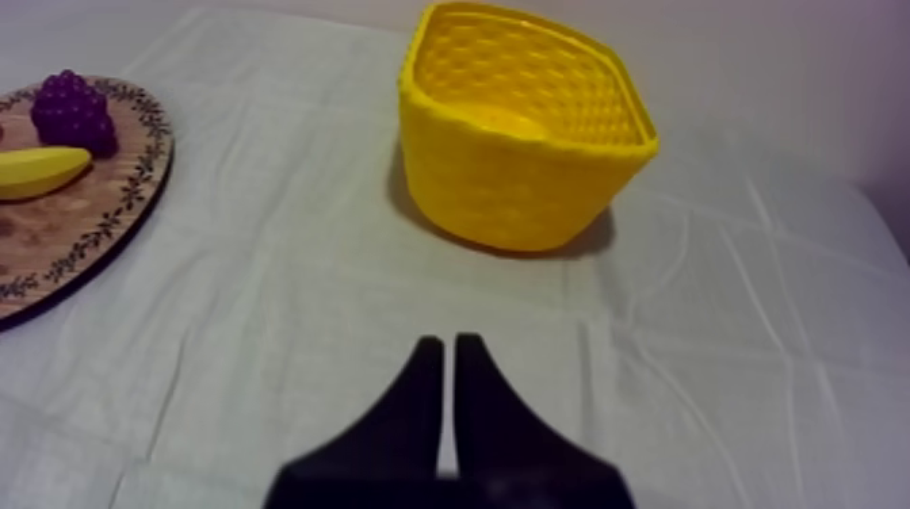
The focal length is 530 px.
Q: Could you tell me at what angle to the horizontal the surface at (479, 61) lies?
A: 81 degrees
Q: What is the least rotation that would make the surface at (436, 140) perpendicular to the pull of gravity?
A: 79 degrees
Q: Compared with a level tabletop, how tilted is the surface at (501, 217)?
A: 83 degrees
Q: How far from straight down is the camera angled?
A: 44 degrees
